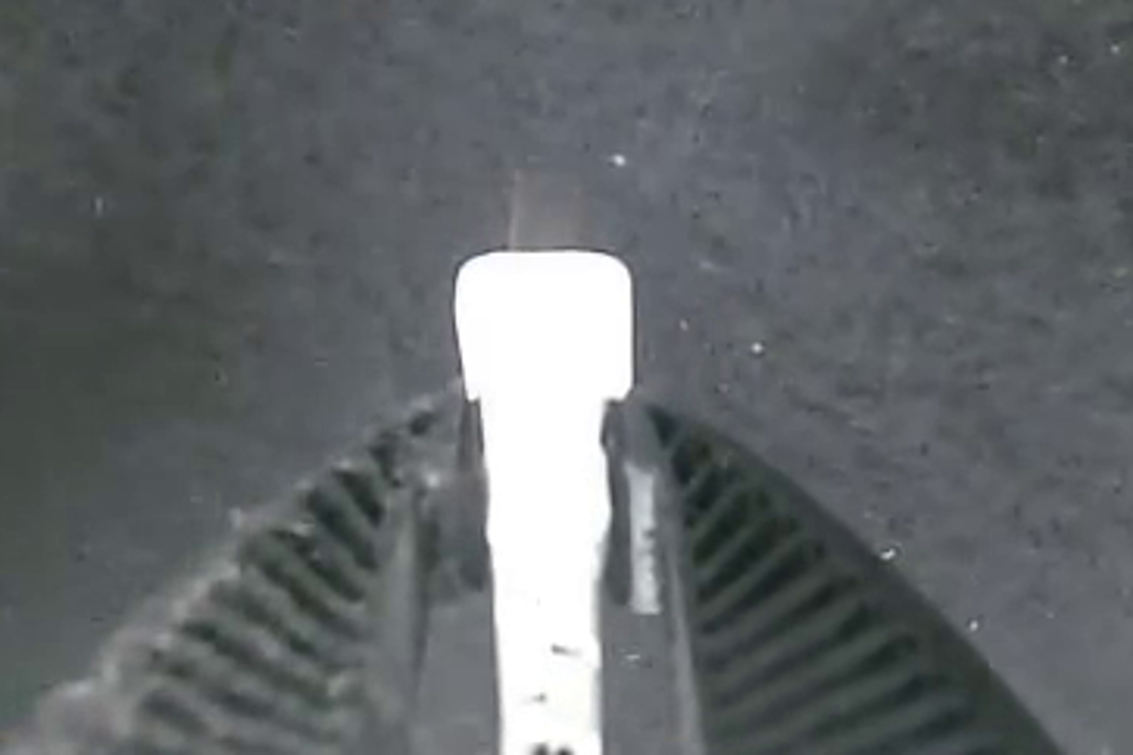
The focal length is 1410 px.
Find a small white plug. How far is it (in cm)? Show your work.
Position in the image: (547, 316)
Edge pixels: (544, 254), (544, 747)
Apparent span = 747 - 254 = 493 px
True span ~ 4.6 cm
Distance from the camera = focal length * true span / apparent span = 1410 * 4.6 / 493 = 13.2 cm
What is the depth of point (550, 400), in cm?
12.7
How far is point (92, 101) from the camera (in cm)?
17.6
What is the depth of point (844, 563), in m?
0.105
